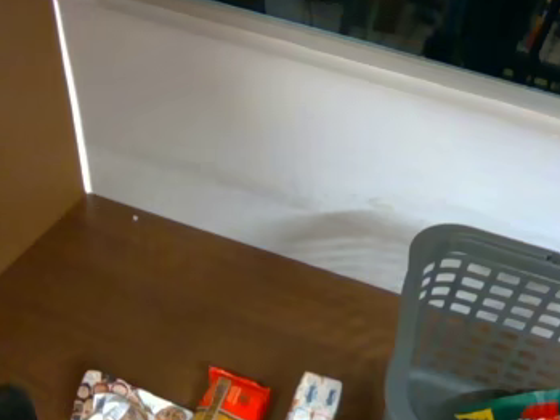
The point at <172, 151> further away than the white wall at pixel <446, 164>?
yes
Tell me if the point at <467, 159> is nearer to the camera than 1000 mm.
yes
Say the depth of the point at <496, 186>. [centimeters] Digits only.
70.5
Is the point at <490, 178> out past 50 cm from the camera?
yes
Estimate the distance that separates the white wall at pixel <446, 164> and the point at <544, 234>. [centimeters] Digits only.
18.0
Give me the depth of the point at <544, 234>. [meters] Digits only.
0.722
